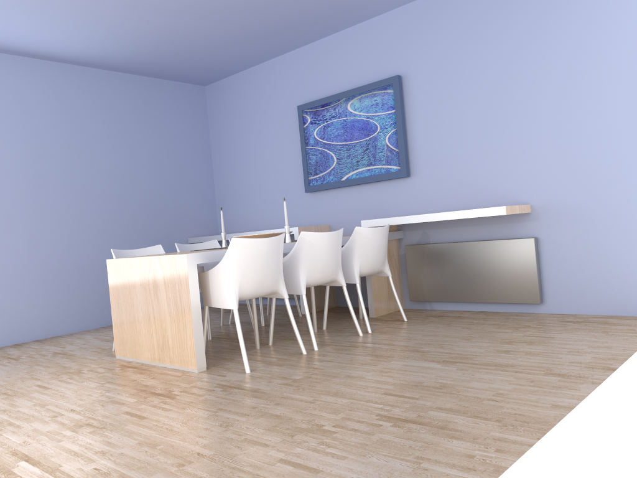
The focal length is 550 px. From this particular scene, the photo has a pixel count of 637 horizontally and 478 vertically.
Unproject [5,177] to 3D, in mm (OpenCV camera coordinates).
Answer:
(-2889, -565, 5089)

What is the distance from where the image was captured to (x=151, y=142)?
6.23 meters

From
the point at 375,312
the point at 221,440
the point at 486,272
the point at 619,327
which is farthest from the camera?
the point at 375,312

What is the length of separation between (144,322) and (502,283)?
2.71m

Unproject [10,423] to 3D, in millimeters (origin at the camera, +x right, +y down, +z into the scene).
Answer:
(-1474, 882, 2638)

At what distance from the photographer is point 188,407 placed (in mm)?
2628

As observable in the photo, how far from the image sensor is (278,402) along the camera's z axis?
259 centimetres

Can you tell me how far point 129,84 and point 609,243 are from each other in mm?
4983

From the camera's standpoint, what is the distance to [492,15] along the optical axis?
14.2 ft

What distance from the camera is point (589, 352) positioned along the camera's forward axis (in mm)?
2970

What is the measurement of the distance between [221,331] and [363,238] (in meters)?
1.54

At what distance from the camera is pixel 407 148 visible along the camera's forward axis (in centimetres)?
492

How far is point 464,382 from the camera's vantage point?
263cm

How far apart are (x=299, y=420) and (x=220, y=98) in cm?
510

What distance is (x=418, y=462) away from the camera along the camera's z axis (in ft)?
5.91

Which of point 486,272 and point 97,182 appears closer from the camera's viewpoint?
point 486,272

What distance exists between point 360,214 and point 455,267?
115 cm

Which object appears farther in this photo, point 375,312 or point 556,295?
point 375,312

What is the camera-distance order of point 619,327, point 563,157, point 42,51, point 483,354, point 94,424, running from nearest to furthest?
point 94,424, point 483,354, point 619,327, point 563,157, point 42,51

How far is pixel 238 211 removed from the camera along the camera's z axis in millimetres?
6576

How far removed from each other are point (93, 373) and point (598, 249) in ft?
11.7

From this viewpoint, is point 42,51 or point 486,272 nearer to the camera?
point 486,272

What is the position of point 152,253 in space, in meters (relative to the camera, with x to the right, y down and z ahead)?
(-1.37, 0.12, 4.54)
